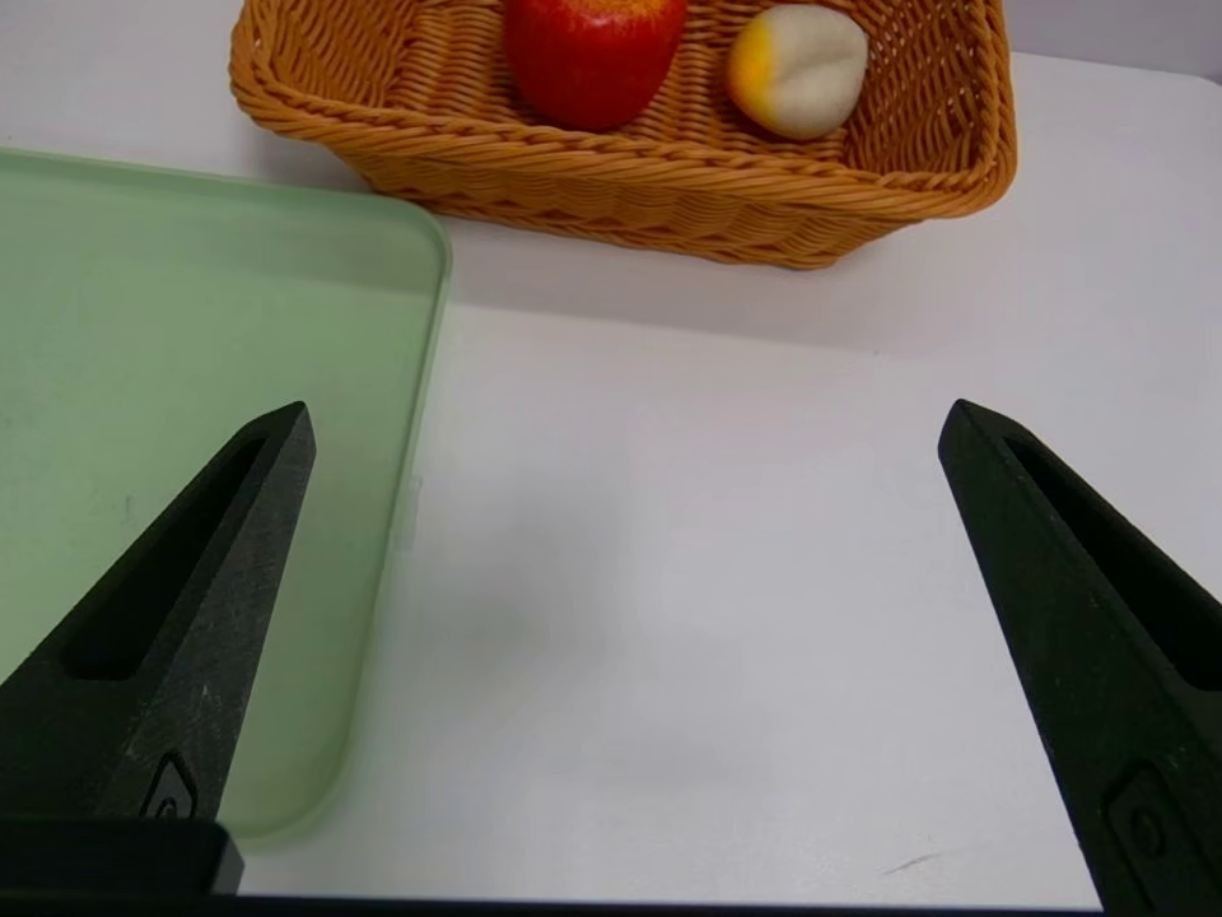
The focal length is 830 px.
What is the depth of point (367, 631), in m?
0.309
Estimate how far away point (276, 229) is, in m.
0.378
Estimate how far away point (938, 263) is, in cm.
39.2
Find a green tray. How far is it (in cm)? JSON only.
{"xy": [124, 303], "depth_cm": 35.8}
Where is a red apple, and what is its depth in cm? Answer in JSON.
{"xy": [588, 46], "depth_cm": 33.8}
